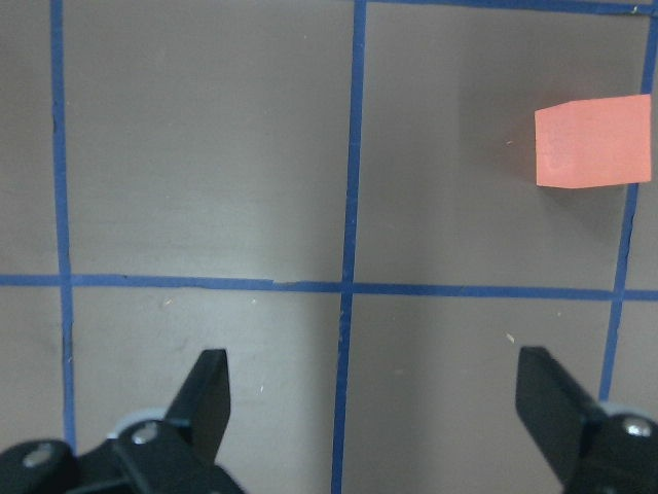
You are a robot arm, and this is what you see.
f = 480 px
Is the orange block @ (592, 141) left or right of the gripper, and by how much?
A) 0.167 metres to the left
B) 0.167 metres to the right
B) 0.167 metres to the right
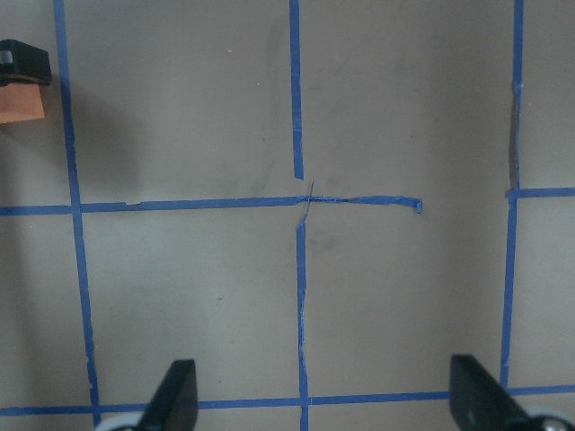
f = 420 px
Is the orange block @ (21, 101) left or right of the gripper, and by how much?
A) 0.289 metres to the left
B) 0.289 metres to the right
A) 0.289 metres to the left
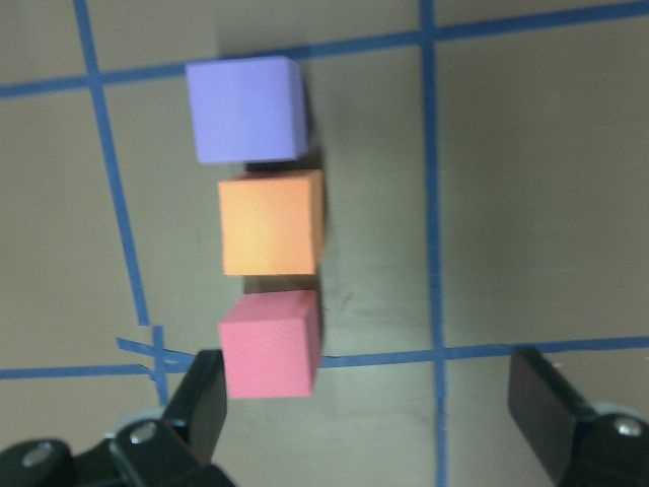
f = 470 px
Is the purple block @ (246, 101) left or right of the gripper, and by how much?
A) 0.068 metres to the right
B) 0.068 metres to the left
B) 0.068 metres to the left
